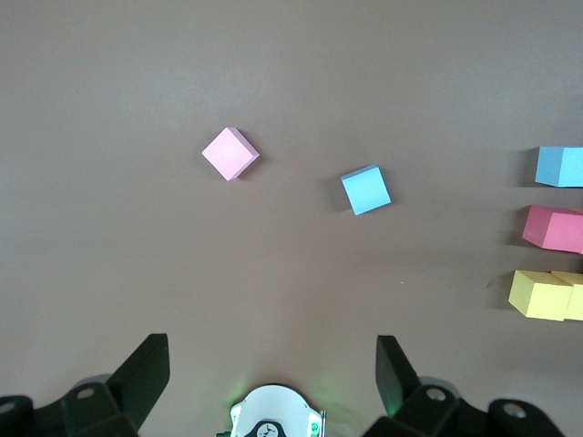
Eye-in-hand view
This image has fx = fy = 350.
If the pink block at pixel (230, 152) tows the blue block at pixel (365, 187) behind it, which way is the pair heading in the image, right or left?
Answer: left
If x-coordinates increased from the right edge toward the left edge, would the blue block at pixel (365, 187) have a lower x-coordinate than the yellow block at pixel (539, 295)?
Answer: no
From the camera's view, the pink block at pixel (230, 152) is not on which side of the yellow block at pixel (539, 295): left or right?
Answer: right
